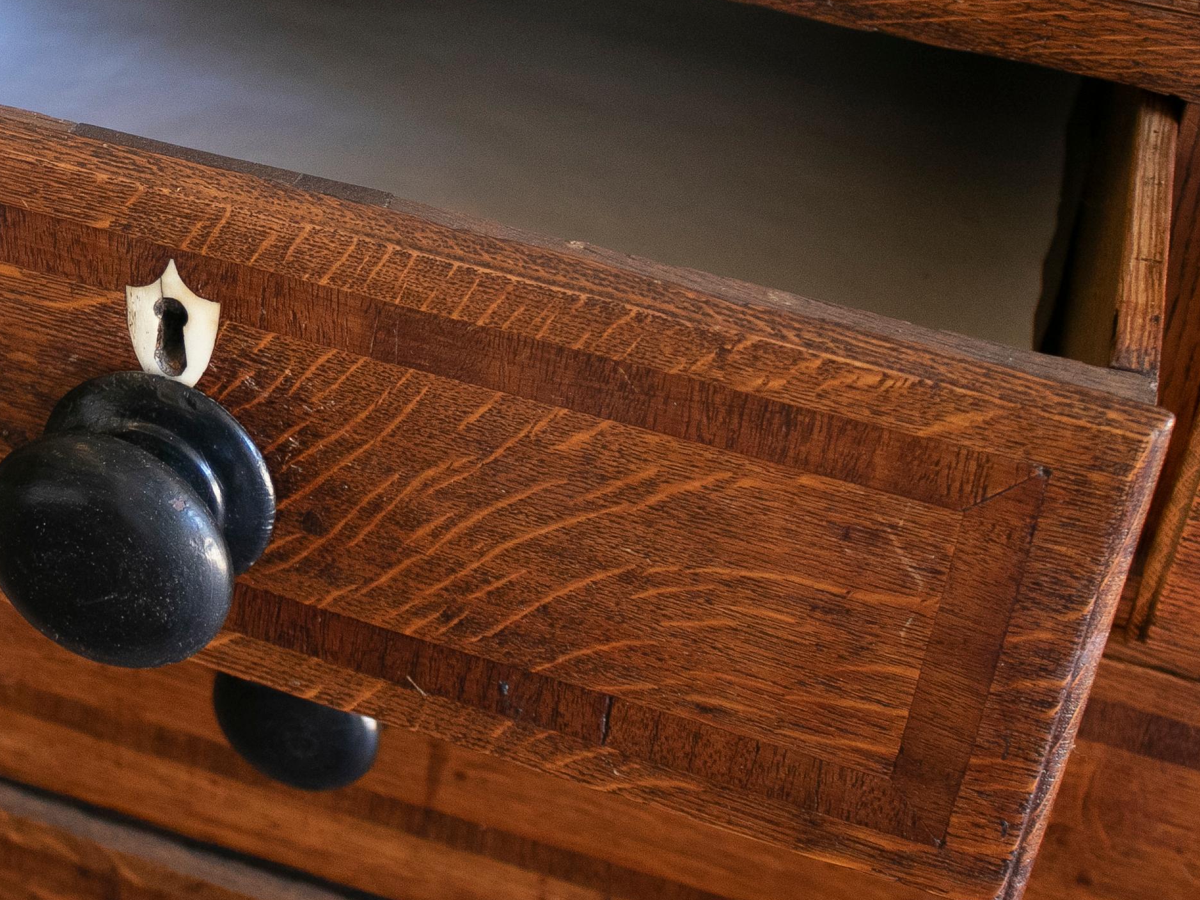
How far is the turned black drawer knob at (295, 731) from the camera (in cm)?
48.5
